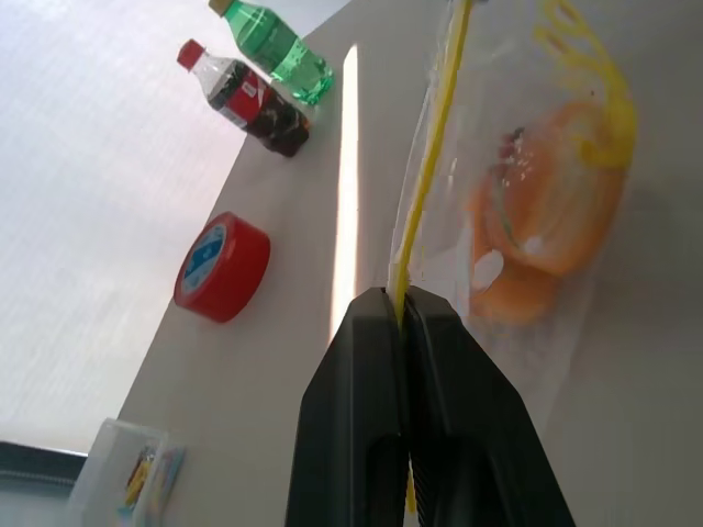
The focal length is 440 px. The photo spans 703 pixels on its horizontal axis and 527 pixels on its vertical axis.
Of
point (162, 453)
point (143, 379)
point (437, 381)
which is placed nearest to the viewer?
point (437, 381)

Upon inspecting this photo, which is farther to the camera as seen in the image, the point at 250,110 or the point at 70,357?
the point at 70,357

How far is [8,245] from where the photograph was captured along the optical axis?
64.8 cm

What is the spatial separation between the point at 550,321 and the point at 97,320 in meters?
0.736

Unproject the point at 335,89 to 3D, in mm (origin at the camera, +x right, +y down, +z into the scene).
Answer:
(-22, -225, 550)

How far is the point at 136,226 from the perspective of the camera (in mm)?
749

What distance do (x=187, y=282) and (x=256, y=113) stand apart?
210 millimetres

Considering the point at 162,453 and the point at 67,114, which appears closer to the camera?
the point at 162,453

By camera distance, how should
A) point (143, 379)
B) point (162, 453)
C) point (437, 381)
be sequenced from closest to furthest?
point (437, 381) < point (162, 453) < point (143, 379)

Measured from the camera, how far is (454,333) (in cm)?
7.3

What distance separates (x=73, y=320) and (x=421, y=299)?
0.772 m

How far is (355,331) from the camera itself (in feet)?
0.240

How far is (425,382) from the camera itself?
0.067 m

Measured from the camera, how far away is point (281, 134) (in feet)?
1.721

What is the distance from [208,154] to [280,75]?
323 millimetres

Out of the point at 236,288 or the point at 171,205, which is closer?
the point at 236,288

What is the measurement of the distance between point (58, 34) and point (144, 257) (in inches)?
15.03

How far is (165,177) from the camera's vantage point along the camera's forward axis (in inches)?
30.76

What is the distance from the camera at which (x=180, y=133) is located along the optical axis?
31.64 inches

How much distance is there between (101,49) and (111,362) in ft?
1.744

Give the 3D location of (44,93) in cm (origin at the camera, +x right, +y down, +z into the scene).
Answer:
(-49.0, -27.5, 67.9)

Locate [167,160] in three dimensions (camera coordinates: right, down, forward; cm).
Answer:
(-33.7, -19.3, 78.5)

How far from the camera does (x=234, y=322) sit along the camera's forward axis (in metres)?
0.462
